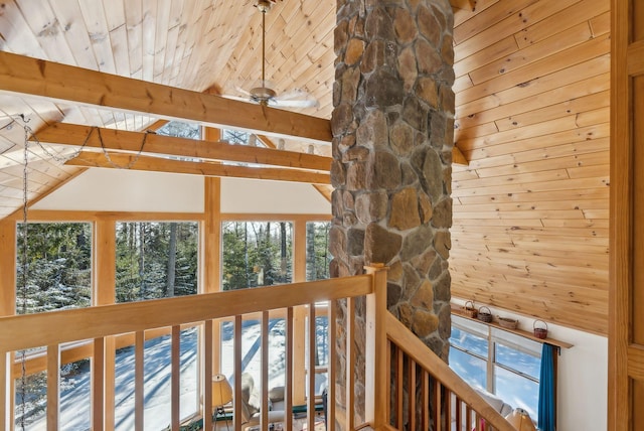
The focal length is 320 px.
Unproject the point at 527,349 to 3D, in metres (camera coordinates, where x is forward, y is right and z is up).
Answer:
(5.68, 3.60, -2.35)

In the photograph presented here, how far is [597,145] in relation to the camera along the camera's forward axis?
106 inches

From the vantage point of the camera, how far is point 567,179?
3.11 metres

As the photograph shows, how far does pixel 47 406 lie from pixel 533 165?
12.6 ft

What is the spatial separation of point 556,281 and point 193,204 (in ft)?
19.1

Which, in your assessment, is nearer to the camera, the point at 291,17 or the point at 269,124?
the point at 269,124

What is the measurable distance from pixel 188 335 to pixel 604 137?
6550 mm

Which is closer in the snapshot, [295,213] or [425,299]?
[425,299]

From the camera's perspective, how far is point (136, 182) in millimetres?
5383

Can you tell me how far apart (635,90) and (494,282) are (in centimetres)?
515

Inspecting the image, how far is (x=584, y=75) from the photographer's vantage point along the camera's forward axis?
93.8 inches

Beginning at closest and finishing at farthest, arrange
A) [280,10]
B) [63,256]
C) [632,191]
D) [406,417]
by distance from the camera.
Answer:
[632,191] < [406,417] < [280,10] < [63,256]

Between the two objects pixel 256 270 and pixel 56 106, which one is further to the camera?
pixel 256 270

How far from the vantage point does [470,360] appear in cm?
674

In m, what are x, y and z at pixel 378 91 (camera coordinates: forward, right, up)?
(2.07, 0.36, 0.79)

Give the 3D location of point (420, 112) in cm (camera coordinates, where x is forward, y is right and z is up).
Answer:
(225, 68, 71)

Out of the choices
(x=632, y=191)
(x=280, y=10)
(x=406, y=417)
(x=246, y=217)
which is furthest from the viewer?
(x=246, y=217)

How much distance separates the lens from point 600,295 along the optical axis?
412cm

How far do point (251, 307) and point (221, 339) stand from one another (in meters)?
5.51

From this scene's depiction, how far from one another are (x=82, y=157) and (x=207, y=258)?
2617mm

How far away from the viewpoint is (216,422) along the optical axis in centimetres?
544

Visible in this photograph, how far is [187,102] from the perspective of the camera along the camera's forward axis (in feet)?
6.73

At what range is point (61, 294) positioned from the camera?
482 centimetres
